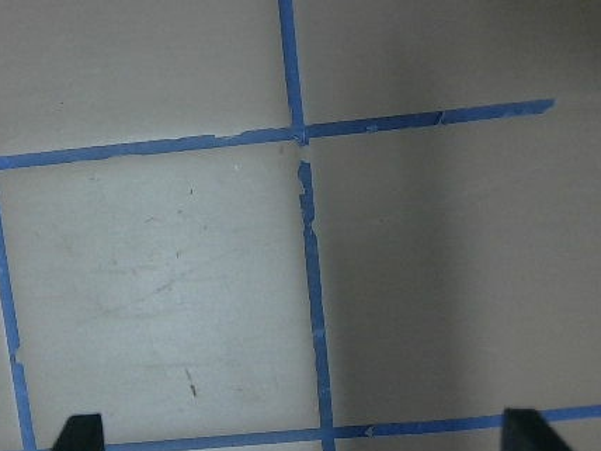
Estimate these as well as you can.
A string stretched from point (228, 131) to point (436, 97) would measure 15.1 cm.
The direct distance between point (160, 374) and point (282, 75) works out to 24.9 cm.
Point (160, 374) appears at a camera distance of 51.4 cm.
